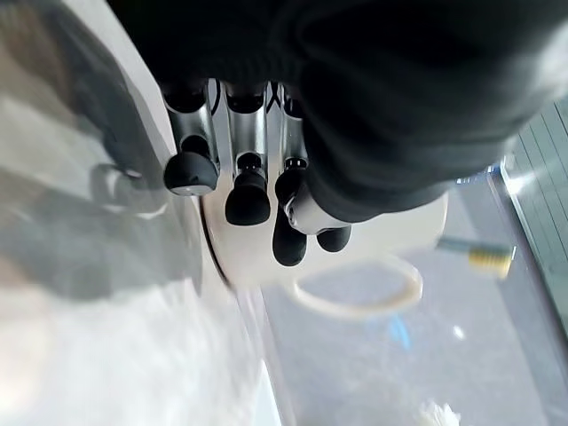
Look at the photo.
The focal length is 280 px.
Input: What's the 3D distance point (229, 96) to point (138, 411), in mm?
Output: roughly 125 millimetres
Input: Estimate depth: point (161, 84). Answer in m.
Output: The camera is 0.086 metres from point (161, 84).
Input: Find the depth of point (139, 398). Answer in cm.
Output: Somewhere near 8.7 centimetres.
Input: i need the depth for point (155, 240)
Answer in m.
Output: About 0.131 metres from the camera.
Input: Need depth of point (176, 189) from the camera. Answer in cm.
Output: It's roughly 11.2 centimetres from the lens.
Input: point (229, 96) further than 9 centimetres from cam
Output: Yes
